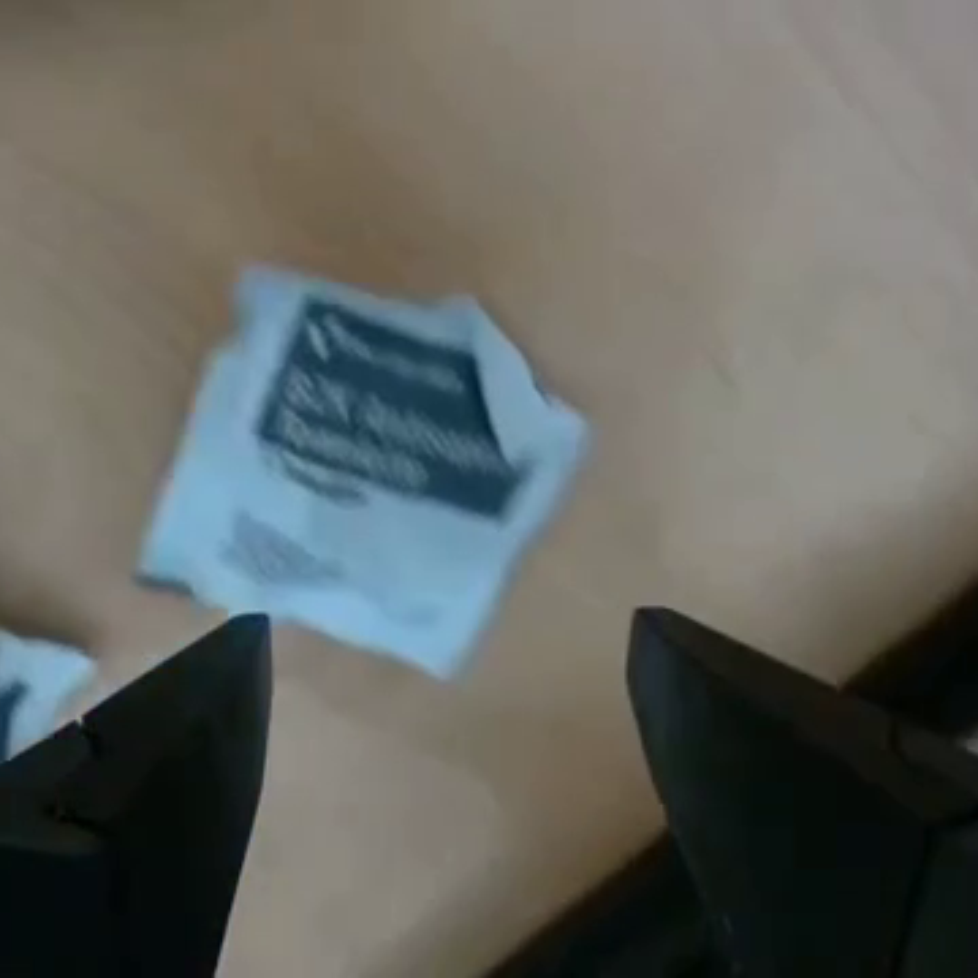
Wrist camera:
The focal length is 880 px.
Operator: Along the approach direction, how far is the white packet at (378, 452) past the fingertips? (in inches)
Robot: 0.5 in
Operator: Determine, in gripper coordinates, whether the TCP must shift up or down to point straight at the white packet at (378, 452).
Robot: up
